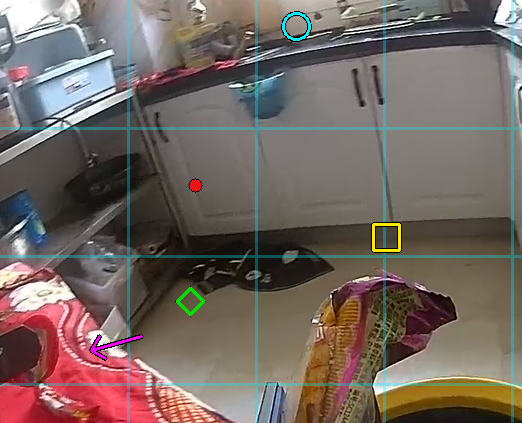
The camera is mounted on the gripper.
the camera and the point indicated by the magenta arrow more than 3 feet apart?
No

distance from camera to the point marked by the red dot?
I'd say 5.7 feet.

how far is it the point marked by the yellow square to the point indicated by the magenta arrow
Around 4.2 feet, point to point.

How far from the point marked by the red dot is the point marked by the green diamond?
About 1.5 feet, straight-line.

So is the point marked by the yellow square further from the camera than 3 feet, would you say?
Yes

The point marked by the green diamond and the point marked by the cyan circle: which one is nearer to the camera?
The point marked by the green diamond, it seems.

